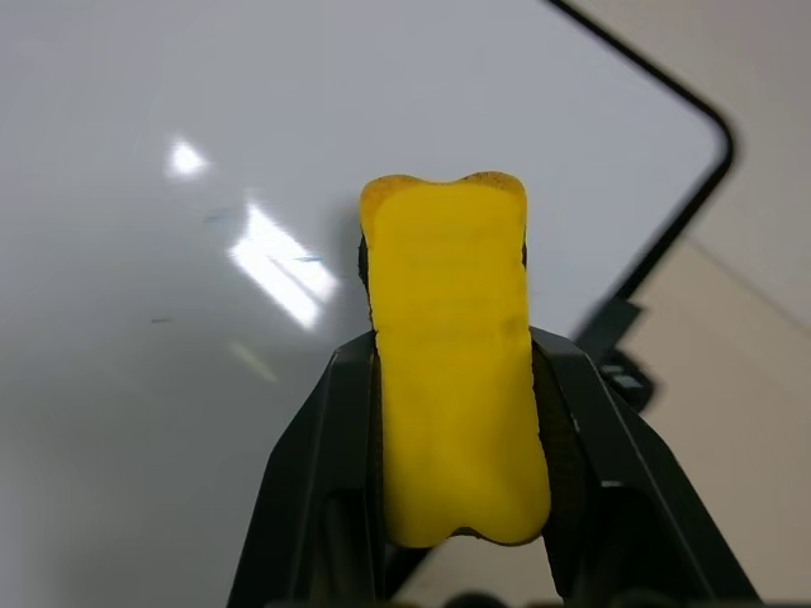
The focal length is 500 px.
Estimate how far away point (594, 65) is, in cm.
13.1
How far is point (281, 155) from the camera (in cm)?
11.8
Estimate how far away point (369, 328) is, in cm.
11.1
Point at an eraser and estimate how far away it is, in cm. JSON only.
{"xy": [455, 381], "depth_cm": 8.1}
